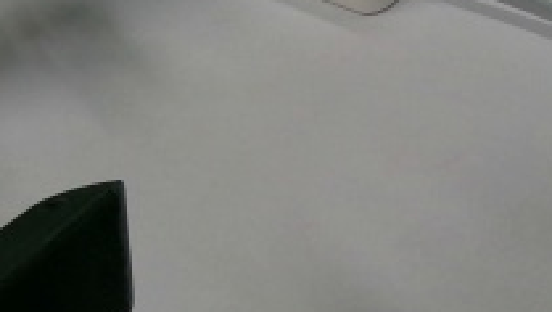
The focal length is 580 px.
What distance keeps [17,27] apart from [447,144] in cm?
33.7

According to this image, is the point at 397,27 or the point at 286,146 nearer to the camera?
the point at 286,146

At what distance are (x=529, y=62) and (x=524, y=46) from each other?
10 millimetres

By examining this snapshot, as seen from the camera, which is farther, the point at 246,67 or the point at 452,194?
the point at 246,67

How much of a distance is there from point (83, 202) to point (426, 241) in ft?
0.427

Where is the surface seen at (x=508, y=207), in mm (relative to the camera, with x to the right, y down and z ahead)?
(78, 17, 185)

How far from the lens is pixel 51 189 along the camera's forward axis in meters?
0.290

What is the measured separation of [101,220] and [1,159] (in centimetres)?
26.1

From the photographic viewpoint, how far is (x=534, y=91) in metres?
0.210

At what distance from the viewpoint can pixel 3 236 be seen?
3.19 inches

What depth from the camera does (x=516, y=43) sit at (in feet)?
0.755

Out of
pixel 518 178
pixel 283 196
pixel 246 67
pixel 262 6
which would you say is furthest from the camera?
pixel 262 6

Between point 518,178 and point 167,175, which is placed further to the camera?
point 167,175

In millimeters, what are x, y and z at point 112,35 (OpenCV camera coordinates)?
(-99, -74, 368)

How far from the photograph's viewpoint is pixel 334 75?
0.263m

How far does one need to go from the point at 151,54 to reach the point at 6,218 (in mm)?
115

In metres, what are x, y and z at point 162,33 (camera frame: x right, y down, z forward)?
(-0.065, -0.072, 0.346)

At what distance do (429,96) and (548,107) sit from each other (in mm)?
47

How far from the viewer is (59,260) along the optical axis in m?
0.079

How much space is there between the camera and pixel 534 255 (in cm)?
17.1

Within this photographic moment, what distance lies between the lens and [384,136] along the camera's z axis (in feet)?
0.745

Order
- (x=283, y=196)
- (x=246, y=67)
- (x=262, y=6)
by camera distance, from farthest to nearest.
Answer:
1. (x=262, y=6)
2. (x=246, y=67)
3. (x=283, y=196)

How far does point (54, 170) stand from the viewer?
29.9 cm
